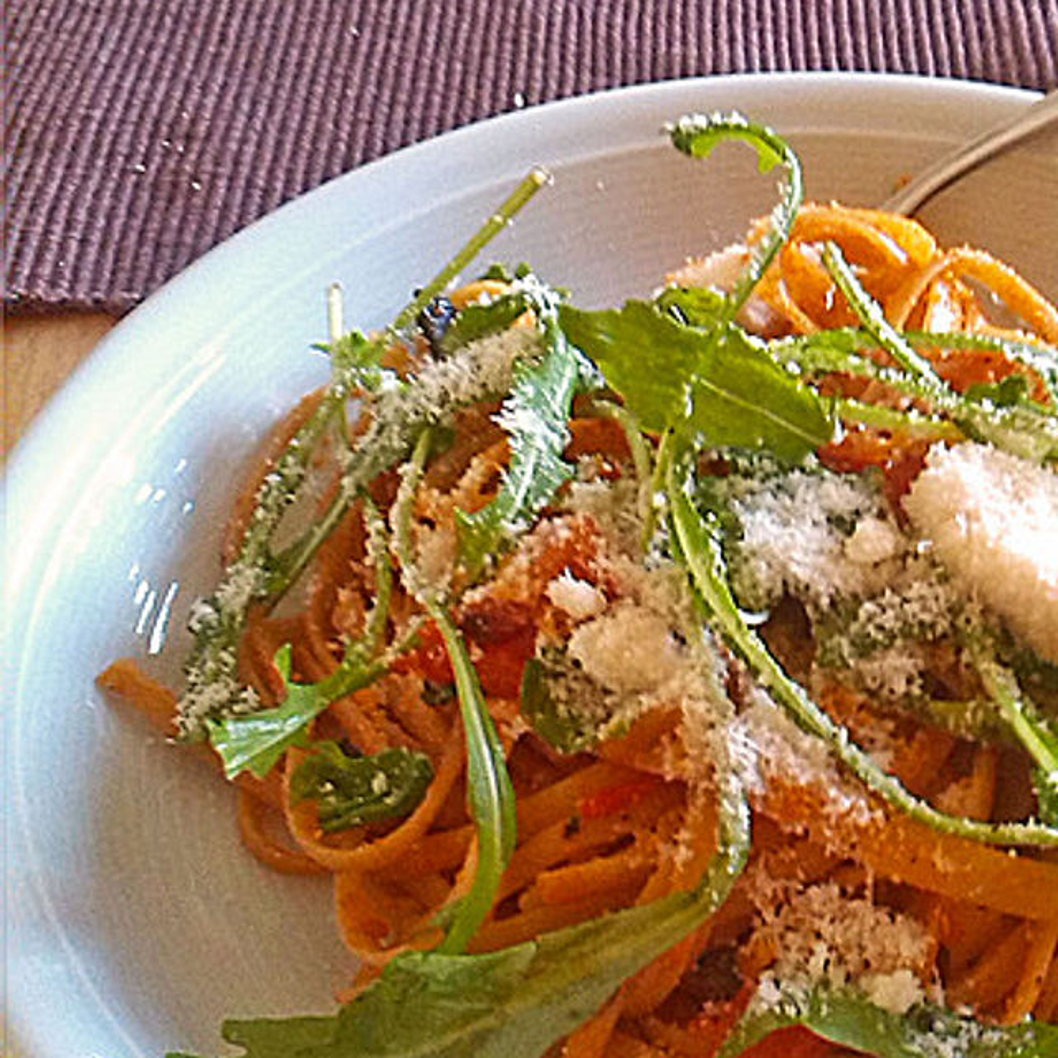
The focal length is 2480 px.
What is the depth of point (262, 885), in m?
0.38
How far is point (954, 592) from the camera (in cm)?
34.4
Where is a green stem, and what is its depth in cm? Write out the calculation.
Position in the image: (476, 726)
Endpoints: (422, 433), (481, 924)
Size in the image = sqrt((481 - 422)^2 + (924 - 433)^2) = 495 px
Actual size: about 6.8 cm
Depth = focal length * actual size / size in the image = 2480 * 6.8 / 495 = 34.1 cm
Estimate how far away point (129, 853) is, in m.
0.37
